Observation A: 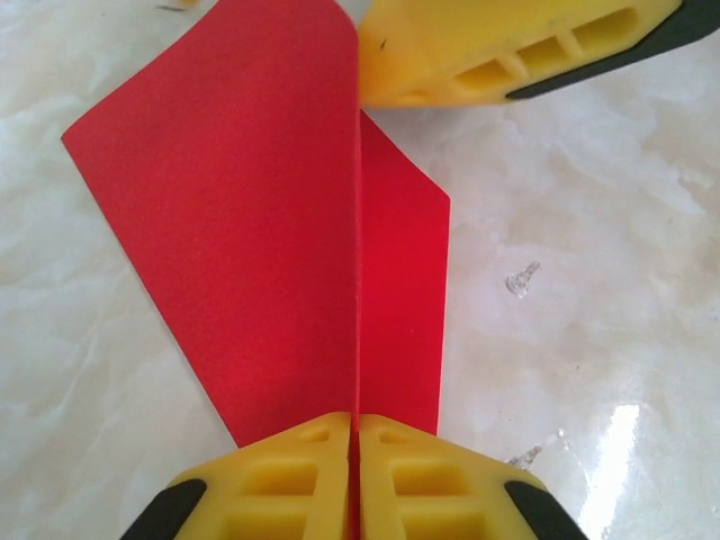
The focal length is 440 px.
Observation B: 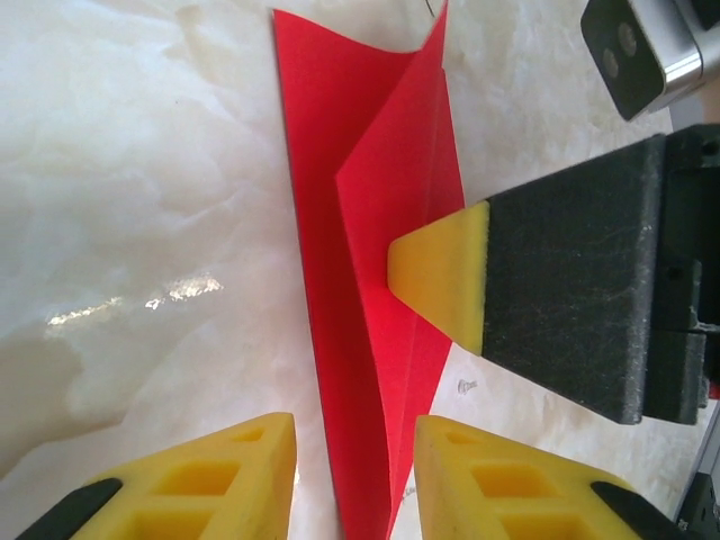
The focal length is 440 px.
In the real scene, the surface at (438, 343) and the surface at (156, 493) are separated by 5.2 in, point to point.
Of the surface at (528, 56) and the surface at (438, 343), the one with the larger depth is the surface at (528, 56).
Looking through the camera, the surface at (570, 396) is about 3.4 in away.
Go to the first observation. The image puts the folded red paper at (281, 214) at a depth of 5.3 in.
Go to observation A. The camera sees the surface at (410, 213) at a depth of 5.6 in.
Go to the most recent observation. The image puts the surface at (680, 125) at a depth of 19.0 in.
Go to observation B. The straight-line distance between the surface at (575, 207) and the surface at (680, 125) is 21.0 in.
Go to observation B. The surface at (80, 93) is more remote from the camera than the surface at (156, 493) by 1.7 in.
